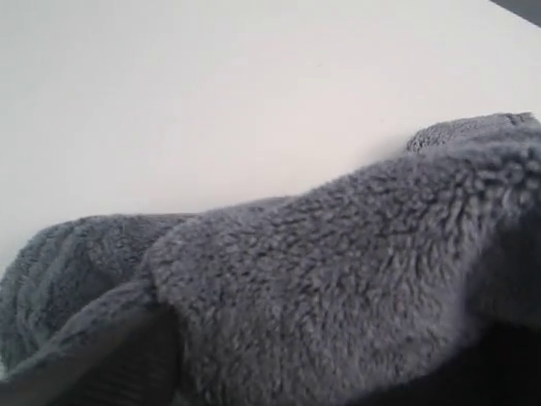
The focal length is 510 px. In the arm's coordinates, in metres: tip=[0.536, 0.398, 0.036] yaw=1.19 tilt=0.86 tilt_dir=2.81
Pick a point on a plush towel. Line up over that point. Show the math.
Plush towel: at (341, 310)
Where the gripper would land: (335, 370)
Offset right in the image ~ 0.002 m
Offset up in the image ~ 0.003 m
Image right, in the arm's axes = (cos(yaw), sin(yaw)) = (cos(1.19), sin(1.19)) = (0.372, 0.928)
Image up, in the arm's axes = (-sin(yaw), cos(yaw)) = (-0.928, 0.372)
Move = offset right * image right + offset up * image up = 0.002 * (0.372, 0.928) + 0.003 * (-0.928, 0.372) = (-0.002, 0.003) m
Goal = tip + move = (0.536, 0.398) + (-0.002, 0.003) = (0.534, 0.401) m
Length of the move = sqrt((-0.002)**2 + 0.003**2) = 0.004 m
Lined up to begin with (within 0.02 m)? 0.004 < 0.02, so yes
